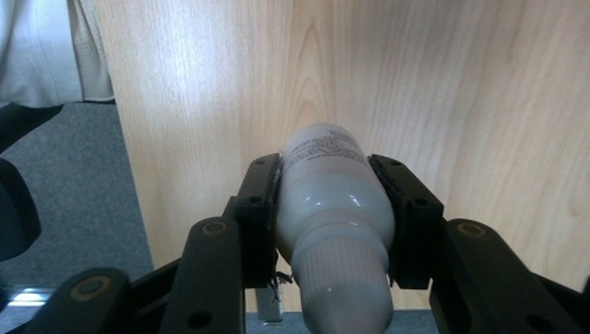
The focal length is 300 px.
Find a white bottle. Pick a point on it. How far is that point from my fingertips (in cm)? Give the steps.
Where the fingertips would meet: pixel (318, 184), depth ≈ 11.2 cm
White bottle: pixel (334, 227), depth ≈ 6.7 cm
Ahead = object depth - fingertip depth = 6.7 - 11.2 = -4.5 cm
Right of the fingertips ≈ 0.0 cm
Down from the fingertips ≈ 0.7 cm
Distance = √(ahead² + right² + down²) = √((-4.5)² + 0.0² + 0.7²) = 4.6 cm
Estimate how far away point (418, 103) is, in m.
0.204
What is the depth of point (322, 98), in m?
0.200
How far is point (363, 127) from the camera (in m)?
0.210
